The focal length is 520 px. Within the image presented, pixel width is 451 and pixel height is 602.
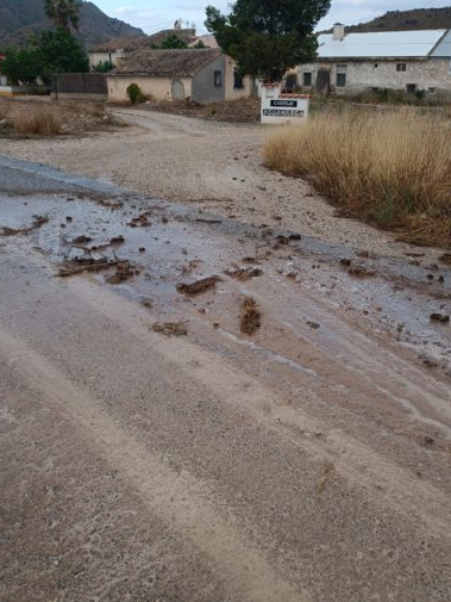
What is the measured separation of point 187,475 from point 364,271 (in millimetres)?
3446

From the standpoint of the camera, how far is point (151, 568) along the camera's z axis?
6.78ft

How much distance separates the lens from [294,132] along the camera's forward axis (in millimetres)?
11227

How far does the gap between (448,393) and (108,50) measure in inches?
2299

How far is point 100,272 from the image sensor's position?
5175 millimetres

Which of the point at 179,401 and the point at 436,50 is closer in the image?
the point at 179,401

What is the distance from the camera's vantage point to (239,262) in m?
5.52

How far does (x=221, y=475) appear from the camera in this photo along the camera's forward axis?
2.55m

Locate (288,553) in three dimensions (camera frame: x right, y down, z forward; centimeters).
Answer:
(26, 103, 213)

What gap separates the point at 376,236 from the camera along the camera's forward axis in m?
6.68

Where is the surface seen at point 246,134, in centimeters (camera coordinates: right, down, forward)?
(78, -606, 1884)

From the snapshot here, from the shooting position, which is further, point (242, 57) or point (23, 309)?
point (242, 57)

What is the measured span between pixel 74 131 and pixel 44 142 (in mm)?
2985

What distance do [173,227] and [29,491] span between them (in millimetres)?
4704

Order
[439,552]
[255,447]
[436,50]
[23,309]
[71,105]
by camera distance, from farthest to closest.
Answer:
[436,50]
[71,105]
[23,309]
[255,447]
[439,552]

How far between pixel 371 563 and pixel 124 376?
1.87 meters

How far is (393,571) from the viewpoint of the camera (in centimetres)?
206

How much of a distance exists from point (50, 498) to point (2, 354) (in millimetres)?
1527

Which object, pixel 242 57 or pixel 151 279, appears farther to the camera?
pixel 242 57

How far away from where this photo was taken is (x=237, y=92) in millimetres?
40007

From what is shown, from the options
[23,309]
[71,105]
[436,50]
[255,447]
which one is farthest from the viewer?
[436,50]

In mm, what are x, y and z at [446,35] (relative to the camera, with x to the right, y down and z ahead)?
(17245, -20679, 39979)

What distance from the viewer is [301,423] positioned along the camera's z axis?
294 centimetres
